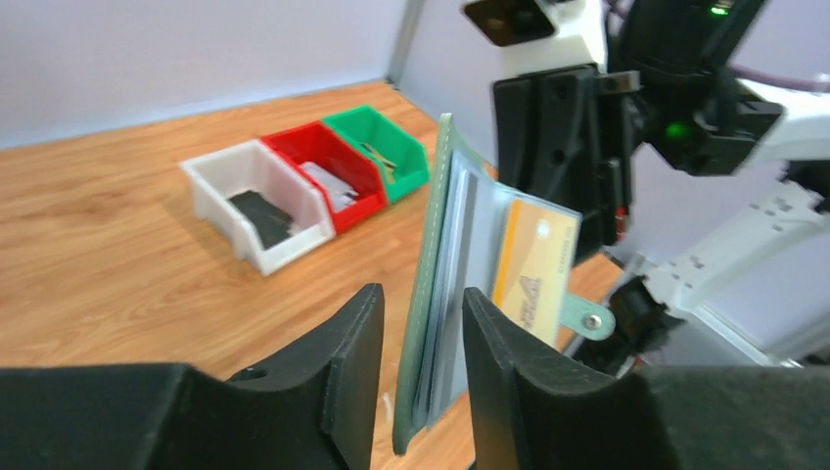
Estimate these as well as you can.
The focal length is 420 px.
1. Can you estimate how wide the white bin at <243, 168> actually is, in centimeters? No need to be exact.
Just about 13 cm.
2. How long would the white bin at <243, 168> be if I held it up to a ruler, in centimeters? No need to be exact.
It measures roughly 19 cm.
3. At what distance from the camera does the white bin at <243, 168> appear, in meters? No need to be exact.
0.62 m or so.
